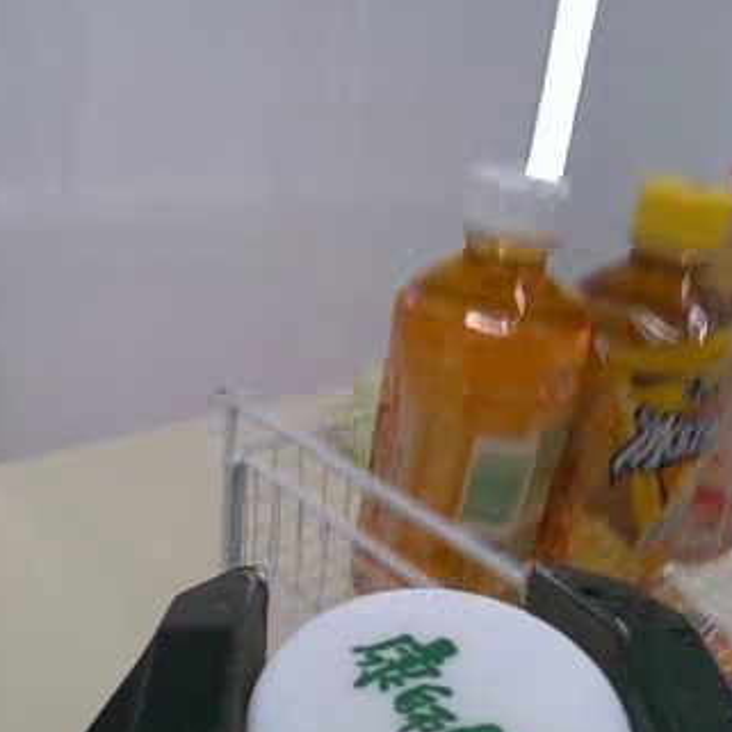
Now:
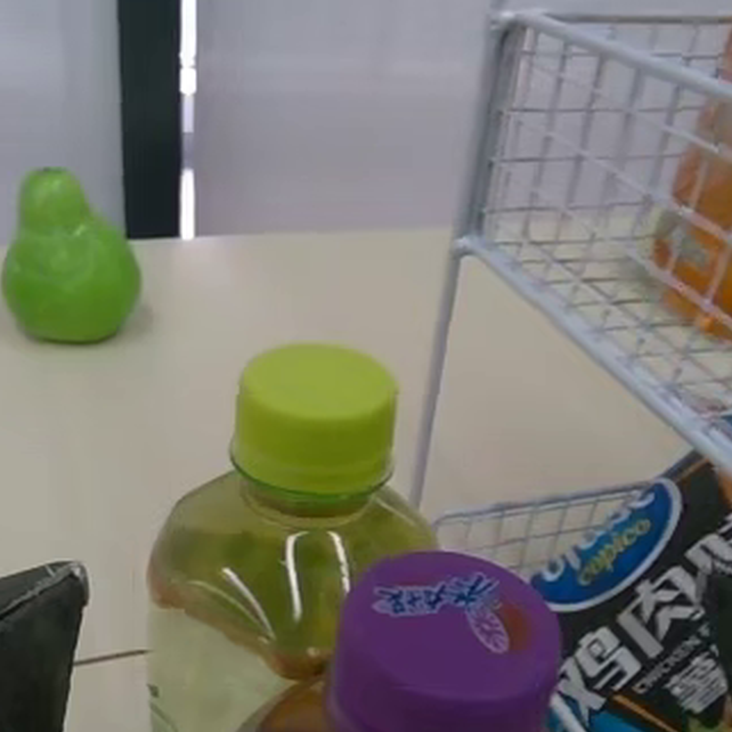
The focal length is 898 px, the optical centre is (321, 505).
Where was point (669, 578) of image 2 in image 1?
out of view
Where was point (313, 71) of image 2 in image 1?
[35, 299]
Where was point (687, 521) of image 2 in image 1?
hidden
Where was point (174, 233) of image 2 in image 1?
out of view
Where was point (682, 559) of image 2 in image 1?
out of view
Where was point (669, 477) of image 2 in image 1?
hidden
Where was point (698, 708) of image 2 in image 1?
out of view
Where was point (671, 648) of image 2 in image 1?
out of view
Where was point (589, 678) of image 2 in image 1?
out of view
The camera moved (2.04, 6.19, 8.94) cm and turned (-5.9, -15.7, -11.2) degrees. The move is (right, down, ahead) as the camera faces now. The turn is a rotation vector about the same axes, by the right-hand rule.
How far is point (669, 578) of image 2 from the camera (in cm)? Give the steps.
Match in image 1: out of view, so can't triangulate
Estimated depth ≈ 23.5 cm
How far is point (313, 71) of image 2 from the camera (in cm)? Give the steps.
Match in image 1: (35, 299)
Lens distortion: small
Without the rotation = (35, 299) rotated by (5.9, 15.7, 11.2) degrees = (337, 182)
Parallax in y = 182 − 71 = 111 px
Pixels from centre = 182 − 505 = -323 px
Depth = (focal length × move down − pixels from centre × move ahead) ÷ parallax = (898 × 6.19 − (-323) × 8.94) ÷ 111 = (5558.62 − (-2887.62)) ÷ 111 = 8446.24 ÷ 111 = 76.1 cm
